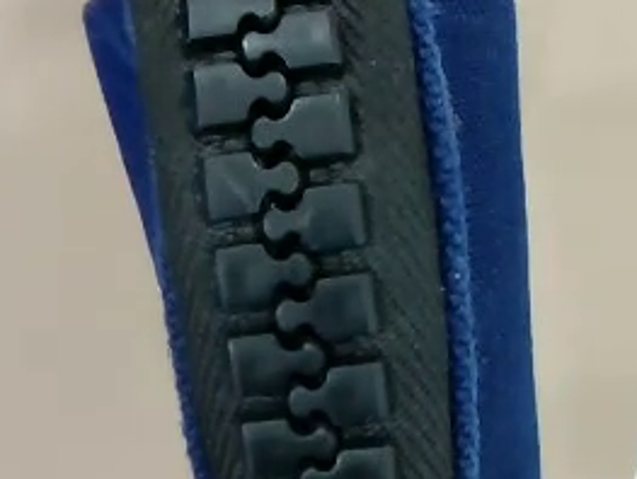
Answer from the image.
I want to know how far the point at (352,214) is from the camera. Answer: Approx. 72 mm.
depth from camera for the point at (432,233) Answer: Approx. 76 mm.
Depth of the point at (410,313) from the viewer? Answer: Approx. 75 mm.
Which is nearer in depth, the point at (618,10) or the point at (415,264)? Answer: The point at (415,264).
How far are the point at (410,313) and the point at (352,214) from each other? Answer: Approx. 10 mm.
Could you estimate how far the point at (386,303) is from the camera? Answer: Approx. 74 mm.
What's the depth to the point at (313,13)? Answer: Approx. 71 mm.
